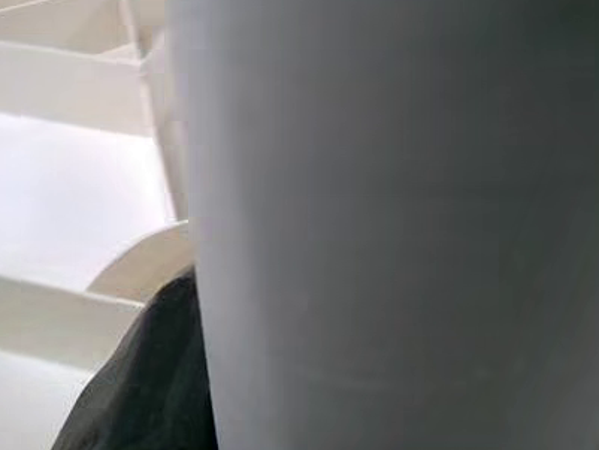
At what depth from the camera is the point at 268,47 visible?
0.046 metres

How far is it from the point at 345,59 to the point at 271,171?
0.012 m

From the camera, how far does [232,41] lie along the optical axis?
0.049 meters

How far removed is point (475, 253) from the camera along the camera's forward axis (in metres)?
0.046

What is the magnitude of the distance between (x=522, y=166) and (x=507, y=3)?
0.037 feet

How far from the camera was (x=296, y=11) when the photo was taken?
44 mm

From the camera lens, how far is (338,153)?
46 mm

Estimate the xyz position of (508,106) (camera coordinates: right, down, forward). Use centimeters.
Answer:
(1.4, -0.8, 4.1)

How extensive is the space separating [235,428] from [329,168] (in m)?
0.028

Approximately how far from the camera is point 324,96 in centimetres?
4.5

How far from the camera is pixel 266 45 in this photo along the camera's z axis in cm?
4.6

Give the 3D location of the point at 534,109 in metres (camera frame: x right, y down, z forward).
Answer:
(0.016, -0.008, 0.041)

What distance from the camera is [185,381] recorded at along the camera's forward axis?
6.2 centimetres

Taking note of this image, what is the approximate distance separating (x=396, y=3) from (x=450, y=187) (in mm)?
14

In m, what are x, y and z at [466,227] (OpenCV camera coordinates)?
(0.013, 0.000, 0.045)

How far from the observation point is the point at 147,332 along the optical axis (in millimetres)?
68
